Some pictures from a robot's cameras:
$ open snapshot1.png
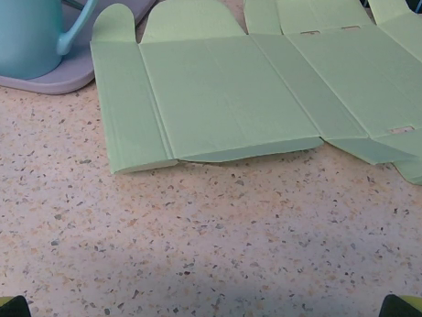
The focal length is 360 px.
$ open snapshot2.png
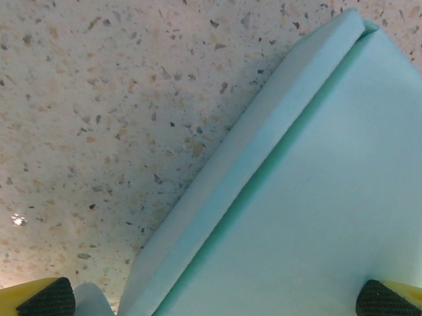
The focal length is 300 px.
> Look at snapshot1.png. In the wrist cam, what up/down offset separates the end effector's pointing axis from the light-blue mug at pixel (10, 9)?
up by 0.070 m
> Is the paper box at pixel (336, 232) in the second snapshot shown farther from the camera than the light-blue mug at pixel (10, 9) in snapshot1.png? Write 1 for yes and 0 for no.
0
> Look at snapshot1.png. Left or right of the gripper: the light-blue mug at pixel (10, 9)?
left
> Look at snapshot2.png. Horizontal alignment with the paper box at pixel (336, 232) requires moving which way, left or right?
right
